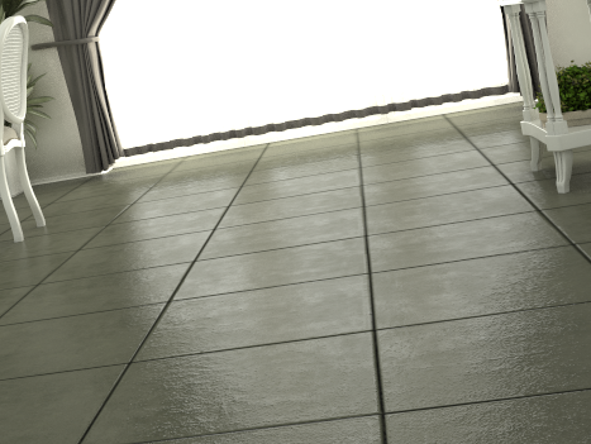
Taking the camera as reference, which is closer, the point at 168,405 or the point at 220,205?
the point at 168,405

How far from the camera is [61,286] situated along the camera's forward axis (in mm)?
3977

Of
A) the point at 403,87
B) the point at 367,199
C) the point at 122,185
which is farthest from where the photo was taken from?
the point at 403,87

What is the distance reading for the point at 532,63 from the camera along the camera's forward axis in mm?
7187

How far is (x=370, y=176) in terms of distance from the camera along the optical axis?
17.8 feet

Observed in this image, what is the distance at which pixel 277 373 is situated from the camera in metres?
2.59

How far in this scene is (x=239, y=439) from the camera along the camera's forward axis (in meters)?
2.22

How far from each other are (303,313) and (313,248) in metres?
0.86

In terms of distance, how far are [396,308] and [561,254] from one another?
58 cm

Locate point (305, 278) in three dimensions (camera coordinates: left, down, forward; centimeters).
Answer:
(-3, 17, 349)

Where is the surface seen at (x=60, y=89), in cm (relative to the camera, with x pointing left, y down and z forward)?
(163, -91, 763)

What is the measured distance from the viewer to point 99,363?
290cm

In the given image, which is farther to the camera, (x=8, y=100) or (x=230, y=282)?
(x=8, y=100)

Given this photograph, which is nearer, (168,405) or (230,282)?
(168,405)

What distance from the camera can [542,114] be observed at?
4.42m

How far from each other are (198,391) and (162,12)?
17.3 ft

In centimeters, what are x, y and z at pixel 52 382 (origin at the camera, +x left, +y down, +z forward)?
(60, 40, 279)

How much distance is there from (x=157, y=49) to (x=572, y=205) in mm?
4149

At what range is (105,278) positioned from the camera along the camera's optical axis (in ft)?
13.1

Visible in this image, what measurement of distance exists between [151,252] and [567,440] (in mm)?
2587

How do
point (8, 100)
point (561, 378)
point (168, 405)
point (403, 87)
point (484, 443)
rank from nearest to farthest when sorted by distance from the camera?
1. point (484, 443)
2. point (561, 378)
3. point (168, 405)
4. point (8, 100)
5. point (403, 87)

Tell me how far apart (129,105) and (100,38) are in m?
0.51

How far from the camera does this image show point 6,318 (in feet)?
11.8
